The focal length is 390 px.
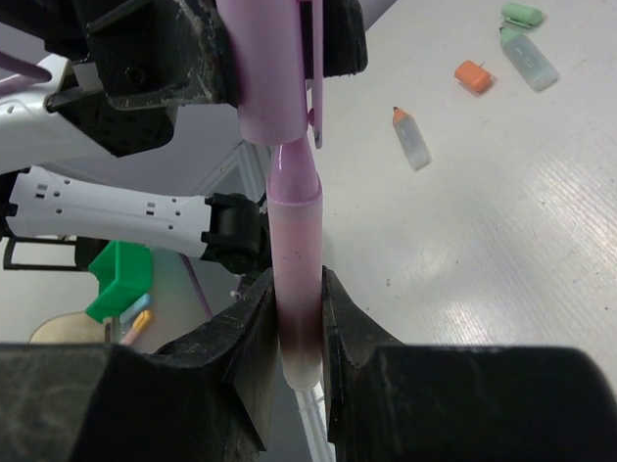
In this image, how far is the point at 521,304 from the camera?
350mm

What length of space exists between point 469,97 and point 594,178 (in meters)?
0.171

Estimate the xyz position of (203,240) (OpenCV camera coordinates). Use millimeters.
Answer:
(-120, 10, 440)

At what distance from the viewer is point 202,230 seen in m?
0.445

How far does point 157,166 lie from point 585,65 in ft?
2.225

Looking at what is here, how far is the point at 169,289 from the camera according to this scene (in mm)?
772

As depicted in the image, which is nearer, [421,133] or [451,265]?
[451,265]

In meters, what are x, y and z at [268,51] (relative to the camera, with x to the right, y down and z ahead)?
(-0.007, -0.031, 0.066)

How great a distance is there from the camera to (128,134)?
251mm

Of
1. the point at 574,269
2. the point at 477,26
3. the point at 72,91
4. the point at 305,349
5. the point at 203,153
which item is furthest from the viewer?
the point at 203,153

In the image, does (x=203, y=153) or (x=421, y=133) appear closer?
(x=421, y=133)

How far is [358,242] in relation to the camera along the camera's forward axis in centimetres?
49.8

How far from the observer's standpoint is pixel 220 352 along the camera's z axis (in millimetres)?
73

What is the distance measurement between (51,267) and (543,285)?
189.8 centimetres

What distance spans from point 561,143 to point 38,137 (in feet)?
1.462

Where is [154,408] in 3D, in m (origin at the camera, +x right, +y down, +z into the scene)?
(-0.012, 0.014, 0.031)

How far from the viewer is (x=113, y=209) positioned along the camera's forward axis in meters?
0.414

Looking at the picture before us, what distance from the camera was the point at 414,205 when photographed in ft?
1.505

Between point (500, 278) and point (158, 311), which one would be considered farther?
point (158, 311)

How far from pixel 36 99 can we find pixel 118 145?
0.187 ft

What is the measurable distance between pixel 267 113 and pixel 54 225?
1.345 feet

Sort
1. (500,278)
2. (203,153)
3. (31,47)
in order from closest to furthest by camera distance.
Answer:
(500,278), (31,47), (203,153)

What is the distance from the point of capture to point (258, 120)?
7.4cm
